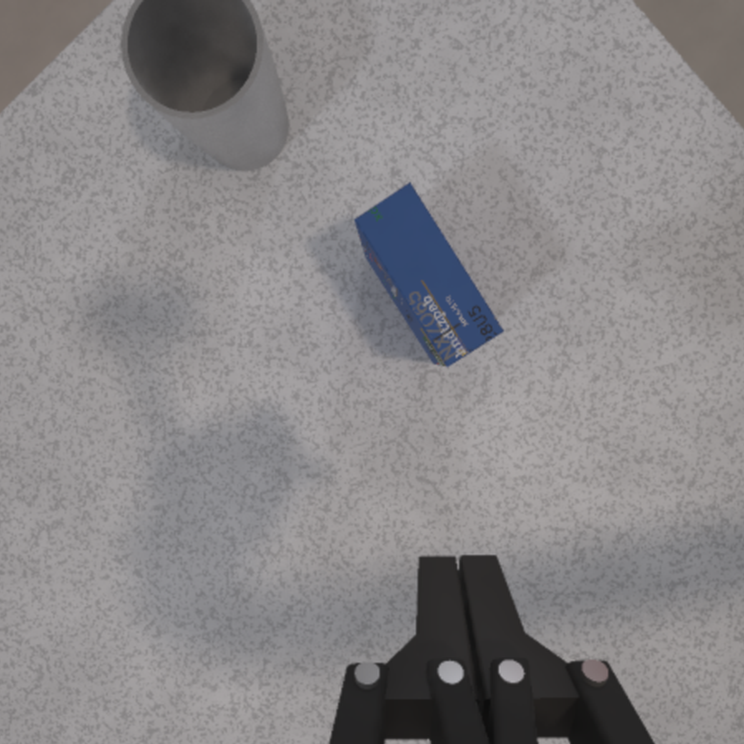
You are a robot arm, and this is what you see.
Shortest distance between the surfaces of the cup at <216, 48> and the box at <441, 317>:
8.3 centimeters
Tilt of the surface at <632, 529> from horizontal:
0°
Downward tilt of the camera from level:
87°
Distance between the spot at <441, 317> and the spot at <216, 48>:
22.2 centimeters
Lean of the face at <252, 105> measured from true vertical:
2°
